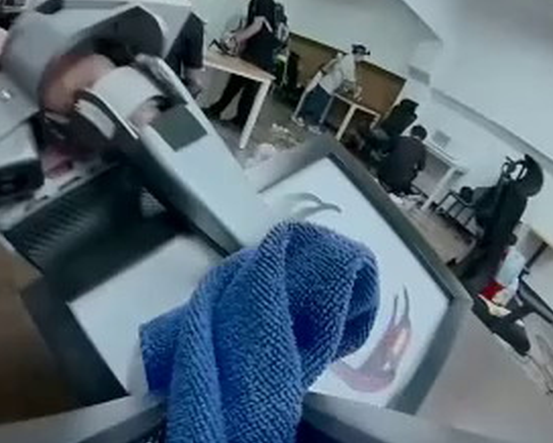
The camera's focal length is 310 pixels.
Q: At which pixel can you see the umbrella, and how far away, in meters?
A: I can't see the umbrella here.
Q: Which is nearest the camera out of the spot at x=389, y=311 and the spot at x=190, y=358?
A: The spot at x=190, y=358 is closer.
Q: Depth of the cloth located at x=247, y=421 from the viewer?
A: The cloth located at x=247, y=421 sits about 0.063 m away.
